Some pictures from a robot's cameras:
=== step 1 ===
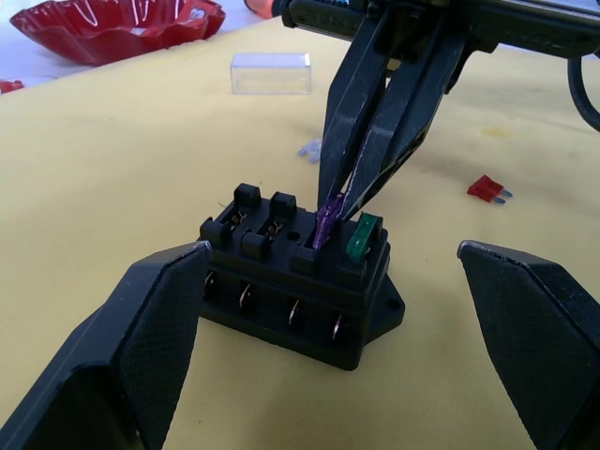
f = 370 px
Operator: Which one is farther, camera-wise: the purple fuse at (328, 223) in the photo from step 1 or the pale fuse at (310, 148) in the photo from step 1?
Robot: It would be the pale fuse.
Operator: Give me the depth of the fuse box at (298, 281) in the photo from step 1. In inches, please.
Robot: Its depth is about 4.7 in.
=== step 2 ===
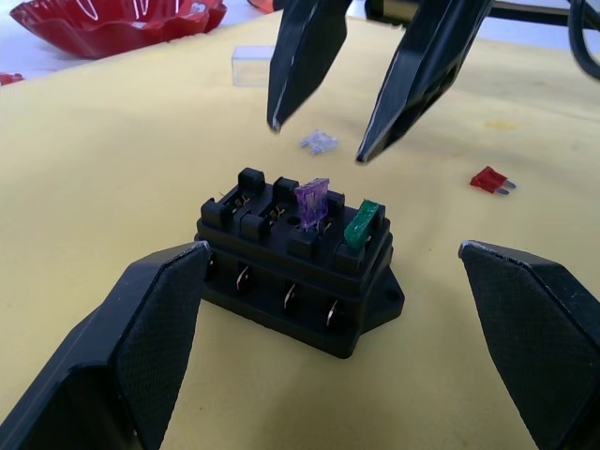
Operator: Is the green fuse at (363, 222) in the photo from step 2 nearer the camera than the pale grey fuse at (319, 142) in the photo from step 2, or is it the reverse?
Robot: The green fuse is nearer.
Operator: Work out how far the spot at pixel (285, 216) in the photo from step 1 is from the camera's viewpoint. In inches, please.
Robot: 5.4 in from the camera.
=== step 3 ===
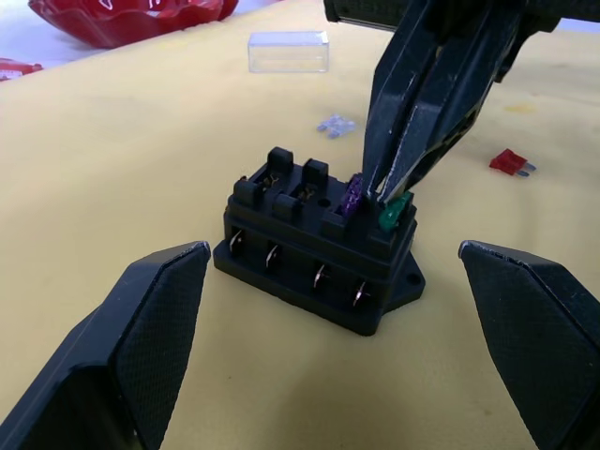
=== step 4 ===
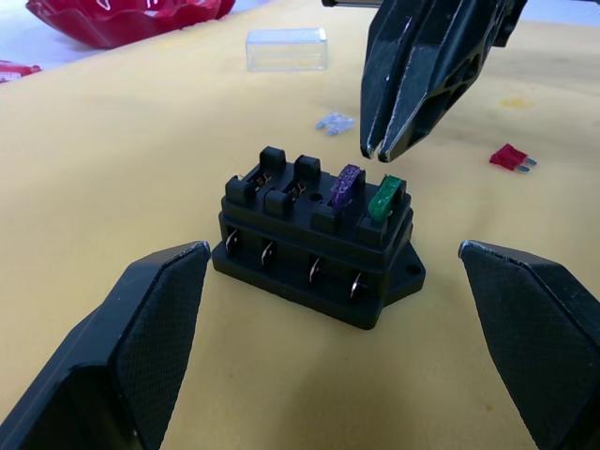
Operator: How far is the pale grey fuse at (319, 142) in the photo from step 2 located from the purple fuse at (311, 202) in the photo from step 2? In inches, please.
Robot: Close to 4.5 in.
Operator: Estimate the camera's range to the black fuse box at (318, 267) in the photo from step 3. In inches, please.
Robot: Roughly 5.0 in.
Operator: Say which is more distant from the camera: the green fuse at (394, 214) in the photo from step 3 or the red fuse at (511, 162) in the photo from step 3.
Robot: The red fuse sits farther back.
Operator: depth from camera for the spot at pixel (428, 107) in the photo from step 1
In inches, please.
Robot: Around 4.5 in.
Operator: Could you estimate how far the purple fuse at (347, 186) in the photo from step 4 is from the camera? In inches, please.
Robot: 4.9 in or so.
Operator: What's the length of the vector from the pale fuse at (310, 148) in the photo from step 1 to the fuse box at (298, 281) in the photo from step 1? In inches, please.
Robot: About 5.3 in.
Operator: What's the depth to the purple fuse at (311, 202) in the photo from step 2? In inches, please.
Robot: I'd estimate 4.9 in.
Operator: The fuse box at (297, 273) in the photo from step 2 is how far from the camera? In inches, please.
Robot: Estimated at 4.8 in.
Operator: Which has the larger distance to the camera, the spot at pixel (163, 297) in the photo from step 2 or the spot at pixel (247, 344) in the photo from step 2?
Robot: I'd go with the spot at pixel (247, 344) in the photo from step 2.
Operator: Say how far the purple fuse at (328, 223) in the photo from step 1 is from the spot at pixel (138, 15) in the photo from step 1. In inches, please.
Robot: 21.0 in
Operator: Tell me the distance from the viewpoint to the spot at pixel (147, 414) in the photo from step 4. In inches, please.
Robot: Depth: 2.5 in.
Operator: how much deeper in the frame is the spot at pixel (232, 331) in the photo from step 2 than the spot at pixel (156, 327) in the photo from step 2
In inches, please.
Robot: The gap is 2.4 in.
